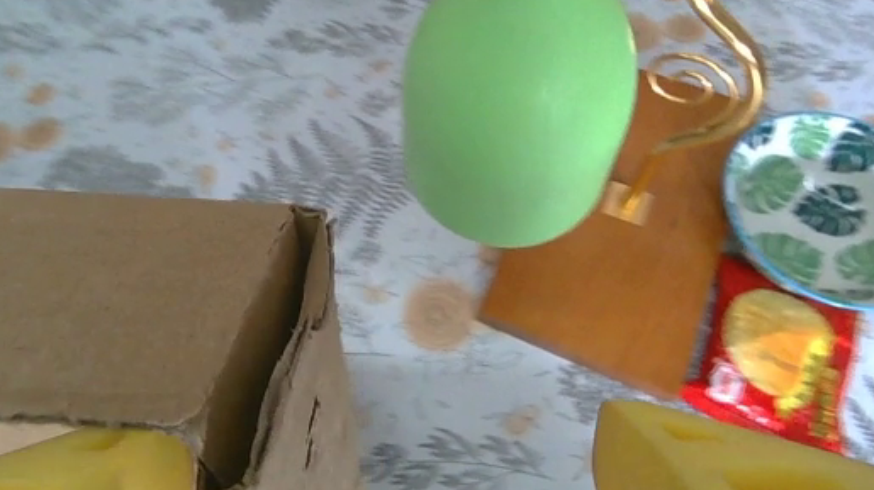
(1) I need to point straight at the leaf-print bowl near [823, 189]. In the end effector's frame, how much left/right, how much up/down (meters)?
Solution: Right 0.279 m and down 0.107 m.
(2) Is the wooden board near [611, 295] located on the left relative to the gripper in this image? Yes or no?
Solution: No.
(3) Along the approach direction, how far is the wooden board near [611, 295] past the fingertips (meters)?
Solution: 0.258 m.
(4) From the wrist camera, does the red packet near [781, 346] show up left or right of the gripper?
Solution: Right.
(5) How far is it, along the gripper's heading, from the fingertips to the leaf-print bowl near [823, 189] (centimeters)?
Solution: 30.4 cm.
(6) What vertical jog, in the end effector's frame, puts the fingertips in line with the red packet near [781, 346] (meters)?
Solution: Down 0.167 m.
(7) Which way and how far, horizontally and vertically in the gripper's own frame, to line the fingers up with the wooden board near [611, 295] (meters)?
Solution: Right 0.136 m and down 0.155 m.
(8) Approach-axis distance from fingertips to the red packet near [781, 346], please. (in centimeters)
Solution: 22.4 cm.
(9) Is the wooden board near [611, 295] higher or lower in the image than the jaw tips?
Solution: Higher.
